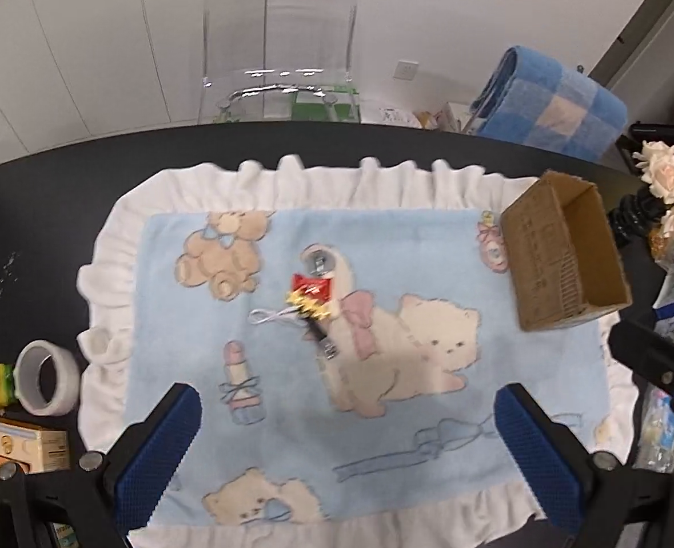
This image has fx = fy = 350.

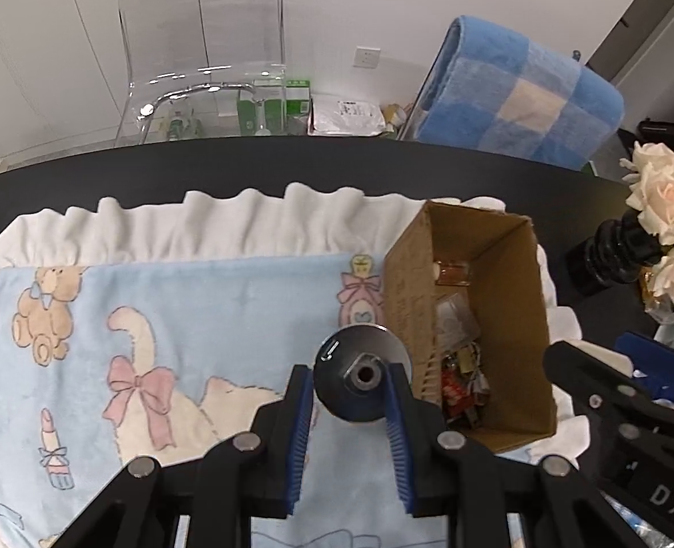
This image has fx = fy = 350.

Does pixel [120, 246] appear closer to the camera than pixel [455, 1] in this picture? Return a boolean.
true
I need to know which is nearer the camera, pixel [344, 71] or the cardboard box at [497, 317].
the cardboard box at [497, 317]
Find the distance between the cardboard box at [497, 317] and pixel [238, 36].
45.8 in
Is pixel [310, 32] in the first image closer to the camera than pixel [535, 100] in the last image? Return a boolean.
false
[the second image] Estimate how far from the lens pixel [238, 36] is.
37.5 in
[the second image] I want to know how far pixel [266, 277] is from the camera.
14.9 in
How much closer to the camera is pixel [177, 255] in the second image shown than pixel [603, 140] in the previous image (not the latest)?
14.2 in
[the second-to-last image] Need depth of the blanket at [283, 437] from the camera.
14.6 in
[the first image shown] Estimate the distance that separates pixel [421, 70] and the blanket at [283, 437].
55.9 in
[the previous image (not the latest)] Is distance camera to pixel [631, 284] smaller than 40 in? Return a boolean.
true
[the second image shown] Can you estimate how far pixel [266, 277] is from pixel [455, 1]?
43.5 in
